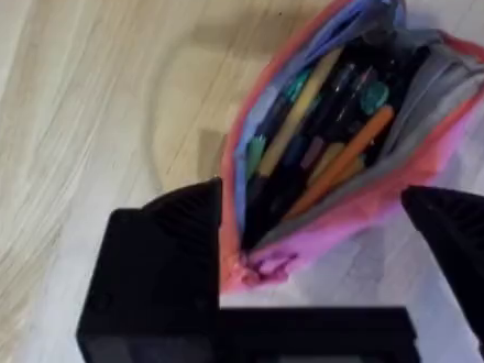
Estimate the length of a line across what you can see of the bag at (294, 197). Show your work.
True size ~ 19.4 cm
Opposite edges: (226, 291), (418, 29)
Size in pixels = sqrt((418 - 226)**2 + (291 - 29)**2) = 325 px
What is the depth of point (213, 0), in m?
0.298
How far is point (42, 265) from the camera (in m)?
0.361
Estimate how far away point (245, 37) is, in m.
0.298
